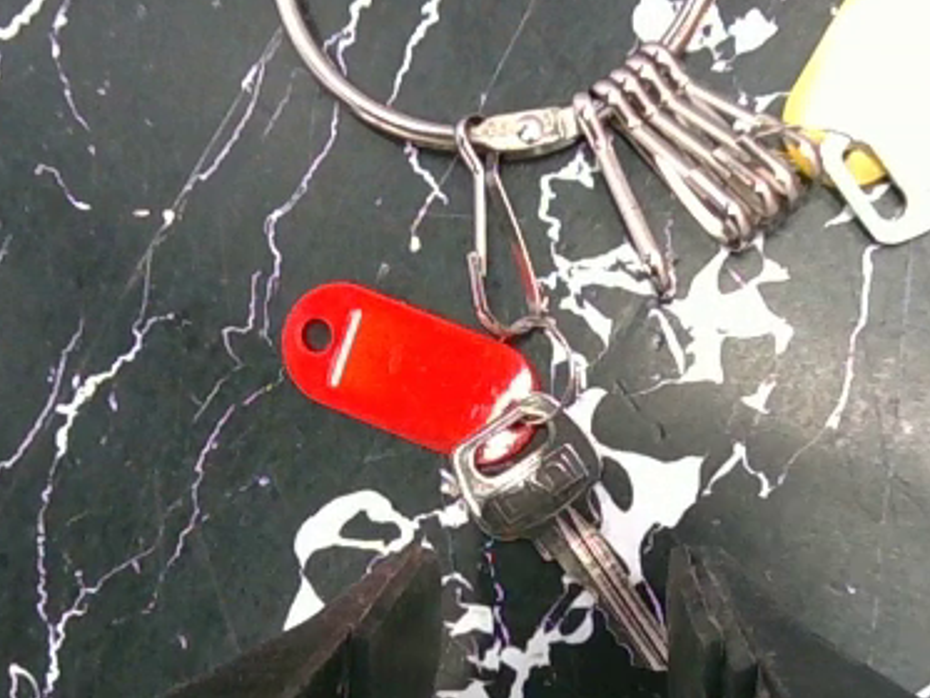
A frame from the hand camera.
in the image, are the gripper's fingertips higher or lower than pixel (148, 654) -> higher
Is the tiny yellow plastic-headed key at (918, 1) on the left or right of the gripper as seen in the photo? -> right
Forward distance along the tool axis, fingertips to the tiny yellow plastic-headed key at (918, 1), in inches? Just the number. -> 3.1
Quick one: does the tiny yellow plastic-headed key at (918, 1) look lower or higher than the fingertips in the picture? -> higher
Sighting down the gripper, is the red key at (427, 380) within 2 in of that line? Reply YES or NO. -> YES
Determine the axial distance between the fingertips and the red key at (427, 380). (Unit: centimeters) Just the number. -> 3.7
